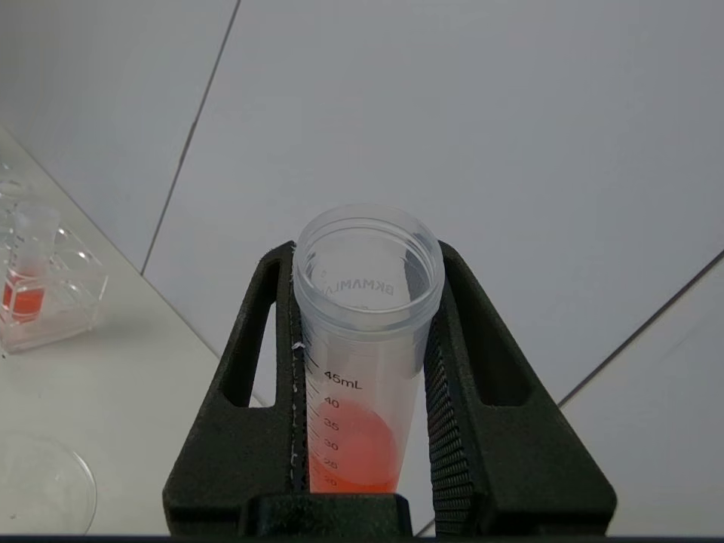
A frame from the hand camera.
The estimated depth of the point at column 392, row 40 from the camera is 362 mm.
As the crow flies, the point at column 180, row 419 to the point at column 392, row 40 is 357 mm.
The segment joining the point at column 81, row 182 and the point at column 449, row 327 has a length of 609 mm.
